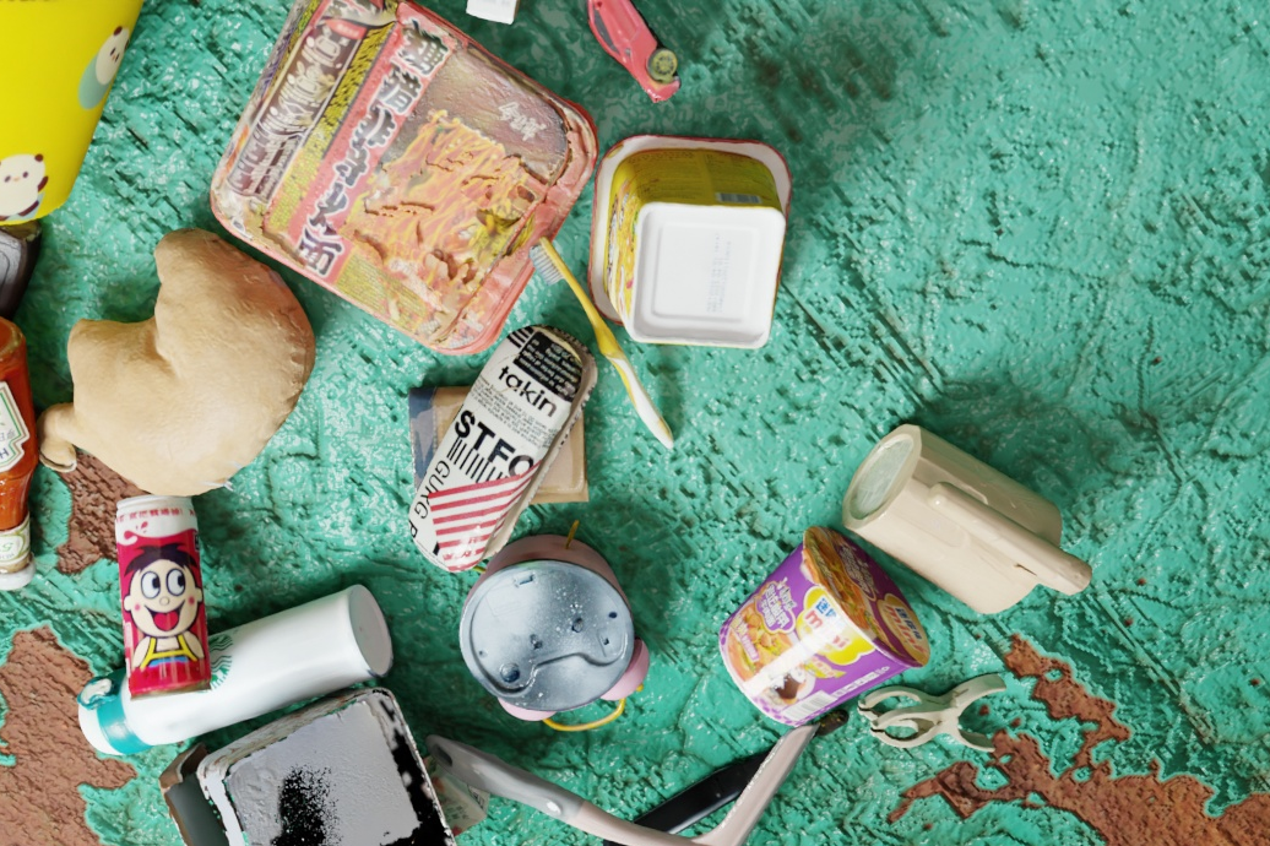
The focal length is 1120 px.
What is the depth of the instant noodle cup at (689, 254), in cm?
63.6
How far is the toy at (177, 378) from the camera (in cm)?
72.0
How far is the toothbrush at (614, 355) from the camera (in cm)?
68.3
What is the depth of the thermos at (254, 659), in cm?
80.0
